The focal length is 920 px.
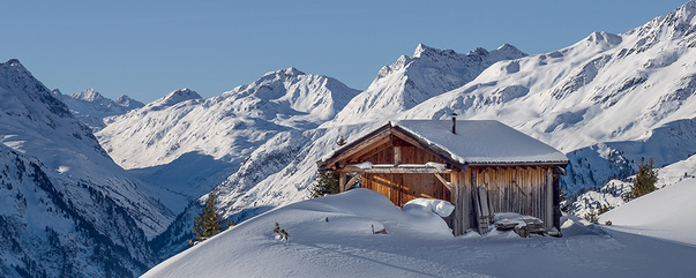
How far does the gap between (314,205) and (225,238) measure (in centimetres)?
454

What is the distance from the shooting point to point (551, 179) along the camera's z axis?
134 feet

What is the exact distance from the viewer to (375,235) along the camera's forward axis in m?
35.5

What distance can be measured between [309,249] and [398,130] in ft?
33.0

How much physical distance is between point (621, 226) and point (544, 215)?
7.75 m

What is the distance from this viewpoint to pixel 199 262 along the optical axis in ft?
111

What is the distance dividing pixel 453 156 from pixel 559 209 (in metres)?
5.55

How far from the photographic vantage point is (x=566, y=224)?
134 feet

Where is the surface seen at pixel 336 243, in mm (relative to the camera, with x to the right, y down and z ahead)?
(-458, 3915, 34482)

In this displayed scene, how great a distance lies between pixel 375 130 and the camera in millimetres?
42530

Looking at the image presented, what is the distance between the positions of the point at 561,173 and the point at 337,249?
13.4m

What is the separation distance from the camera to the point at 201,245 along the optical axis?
118 ft

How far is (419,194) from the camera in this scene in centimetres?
4161

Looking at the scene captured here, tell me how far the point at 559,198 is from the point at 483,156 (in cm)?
412

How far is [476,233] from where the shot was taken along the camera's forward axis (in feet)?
126

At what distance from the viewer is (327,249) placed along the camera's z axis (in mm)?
33889

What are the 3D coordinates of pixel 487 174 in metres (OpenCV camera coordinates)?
(5.85, 1.50, 39.62)

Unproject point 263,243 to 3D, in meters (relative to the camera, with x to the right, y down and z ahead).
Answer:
(-3.17, 3.93, 34.32)
